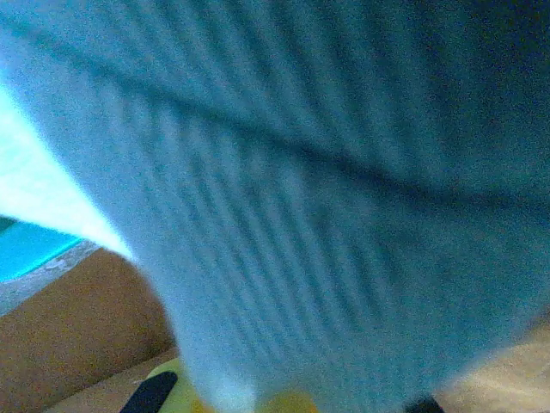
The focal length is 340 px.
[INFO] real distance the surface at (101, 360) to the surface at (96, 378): 0.018 meters
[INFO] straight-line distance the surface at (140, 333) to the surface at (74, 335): 0.063 meters
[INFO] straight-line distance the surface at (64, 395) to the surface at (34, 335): 0.053 meters
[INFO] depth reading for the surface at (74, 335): 0.248 meters
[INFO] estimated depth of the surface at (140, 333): 0.226 meters
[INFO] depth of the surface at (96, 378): 0.249 meters
